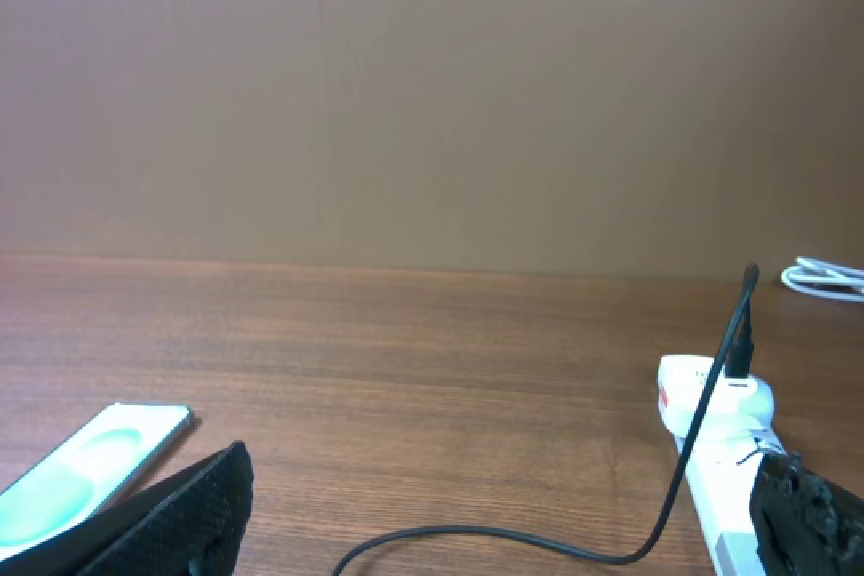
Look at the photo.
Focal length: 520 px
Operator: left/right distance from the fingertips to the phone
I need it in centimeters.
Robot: 27.5 cm left.
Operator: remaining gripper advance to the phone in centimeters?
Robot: About 18.5 cm.
